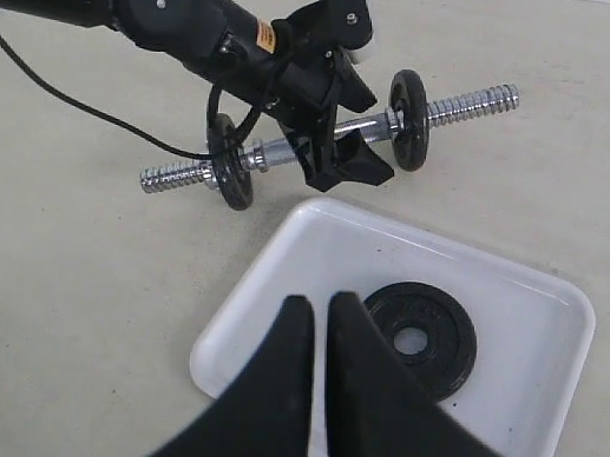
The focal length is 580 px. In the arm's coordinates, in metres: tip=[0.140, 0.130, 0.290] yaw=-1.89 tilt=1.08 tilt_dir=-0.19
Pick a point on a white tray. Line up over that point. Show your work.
White tray: at (302, 263)
Going straight down, the gripper lands: below the picture
Gap right in the picture ≈ -0.083 m
Gap up in the picture ≈ 0.219 m
Picture right, in the arm's axes = (cos(yaw), sin(yaw)) = (cos(-1.89), sin(-1.89)) = (-0.314, -0.949)
Picture up, in the arm's axes = (-sin(yaw), cos(yaw)) = (0.949, -0.314)
Move = gap right × picture right + gap up × picture up = -0.083 × (-0.314, -0.949) + 0.219 × (0.949, -0.314) = (0.234, 0.010) m
New position = tip + move = (0.140, 0.130) + (0.234, 0.010) = (0.374, 0.140) m
Distance to move = √(0.234² + 0.010²) = 0.234 m
Lined up already (within 0.02 m)? 0.234 ≥ 0.02, so no
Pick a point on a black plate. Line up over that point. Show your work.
Black plate: at (421, 338)
Going straight down, the gripper lands: below the picture
Gap right in the picture ≈ 0.012 m
Gap up in the picture ≈ 0.139 m
Picture right, in the arm's axes = (cos(yaw), sin(yaw)) = (cos(-1.89), sin(-1.89)) = (-0.314, -0.949)
Picture up, in the arm's axes = (-sin(yaw), cos(yaw)) = (0.949, -0.314)
Move = gap right × picture right + gap up × picture up = 0.012 × (-0.314, -0.949) + 0.139 × (0.949, -0.314) = (0.128, -0.055) m
New position = tip + move = (0.140, 0.130) + (0.128, -0.055) = (0.268, 0.075) m
Distance to move = √(0.128² + (-0.055)²) = 0.139 m
Lined up already (within 0.02 m)? 0.139 ≥ 0.02, so no
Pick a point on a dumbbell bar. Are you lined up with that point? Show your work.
Dumbbell bar: at (466, 105)
Going straight down, the gripper lands: below the picture
Gap right in the picture ≈ 0.076 m
Gap up in the picture ≈ 0.334 m
Picture right, in the arm's axes = (cos(yaw), sin(yaw)) = (cos(-1.89), sin(-1.89)) = (-0.314, -0.949)
Picture up, in the arm's axes = (-sin(yaw), cos(yaw)) = (0.949, -0.314)
Move = gap right × picture right + gap up × picture up = 0.076 × (-0.314, -0.949) + 0.334 × (0.949, -0.314) = (0.293, -0.177) m
New position = tip + move = (0.140, 0.130) + (0.293, -0.177) = (0.433, -0.047) m
Distance to move = √(0.293² + (-0.177)²) = 0.342 m
Lined up (within 0.02 m)? 0.342 ≥ 0.02, so no
